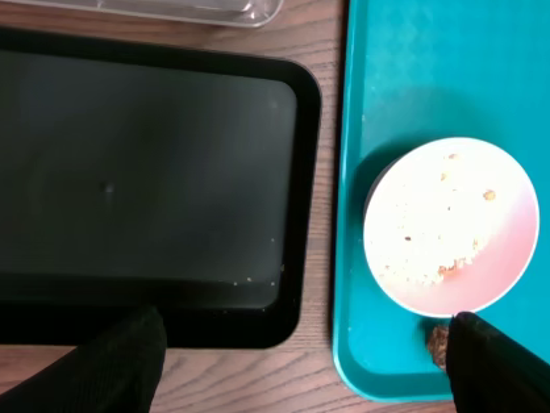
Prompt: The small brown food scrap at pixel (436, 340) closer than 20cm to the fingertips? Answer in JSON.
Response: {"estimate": false}

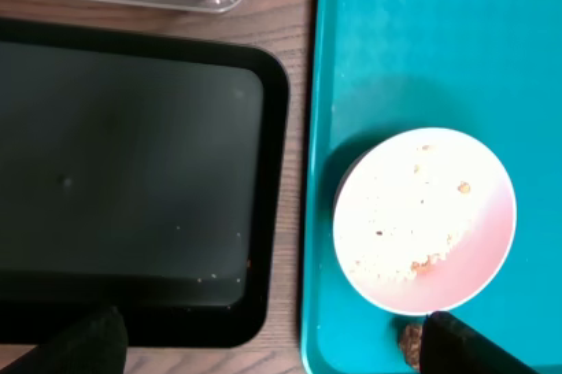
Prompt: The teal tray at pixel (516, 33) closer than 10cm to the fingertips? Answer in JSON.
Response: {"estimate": false}

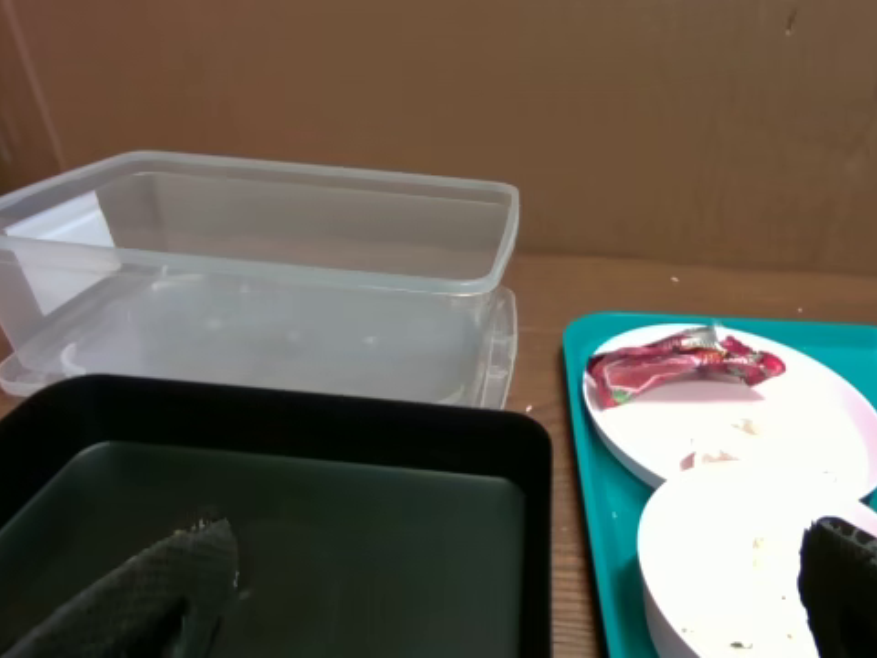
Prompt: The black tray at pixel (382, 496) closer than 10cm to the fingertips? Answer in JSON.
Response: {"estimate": false}

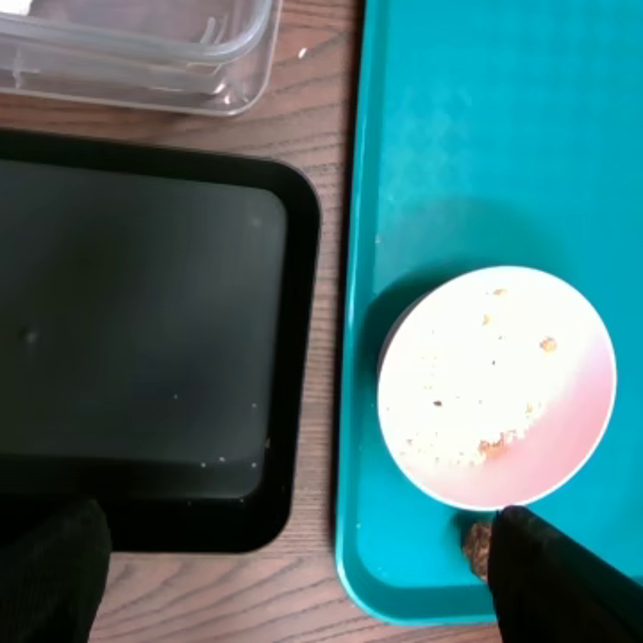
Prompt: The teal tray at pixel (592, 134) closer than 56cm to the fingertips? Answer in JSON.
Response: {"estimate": true}

